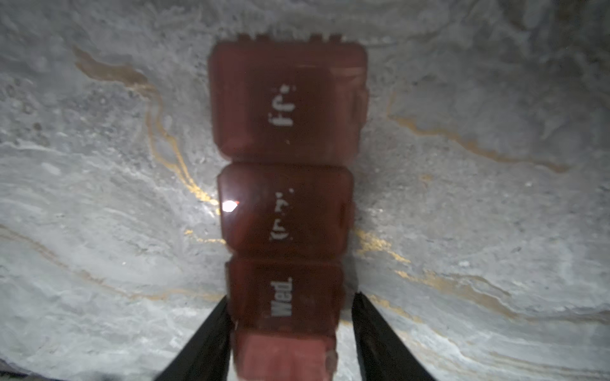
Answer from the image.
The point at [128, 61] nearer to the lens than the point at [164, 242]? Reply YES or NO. YES.
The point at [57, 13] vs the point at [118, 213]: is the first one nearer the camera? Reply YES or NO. YES.
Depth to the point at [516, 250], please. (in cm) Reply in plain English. The point at [516, 250] lies at roughly 8.7 centimeters from the camera.
